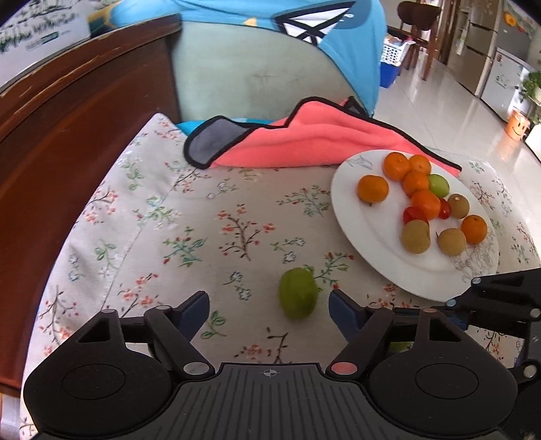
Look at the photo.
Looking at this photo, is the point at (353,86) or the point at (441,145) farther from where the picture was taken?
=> The point at (441,145)
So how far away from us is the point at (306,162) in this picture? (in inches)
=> 11.0 in
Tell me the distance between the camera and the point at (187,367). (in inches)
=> 2.4 in
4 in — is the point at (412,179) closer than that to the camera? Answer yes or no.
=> No
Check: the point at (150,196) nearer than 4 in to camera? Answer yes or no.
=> No
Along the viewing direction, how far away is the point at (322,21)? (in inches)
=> 9.2 in
